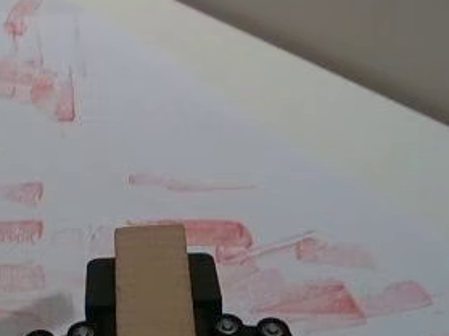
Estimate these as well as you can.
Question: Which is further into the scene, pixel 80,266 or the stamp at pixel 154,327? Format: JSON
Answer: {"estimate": "pixel 80,266"}

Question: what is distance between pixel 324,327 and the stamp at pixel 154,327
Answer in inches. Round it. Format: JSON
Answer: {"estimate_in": 5}

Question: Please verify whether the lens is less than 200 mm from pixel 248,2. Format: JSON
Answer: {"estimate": false}

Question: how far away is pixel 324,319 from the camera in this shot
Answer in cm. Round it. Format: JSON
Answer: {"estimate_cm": 26}

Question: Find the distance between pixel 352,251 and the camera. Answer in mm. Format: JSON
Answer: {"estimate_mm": 286}

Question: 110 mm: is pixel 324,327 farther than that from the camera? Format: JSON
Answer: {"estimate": true}

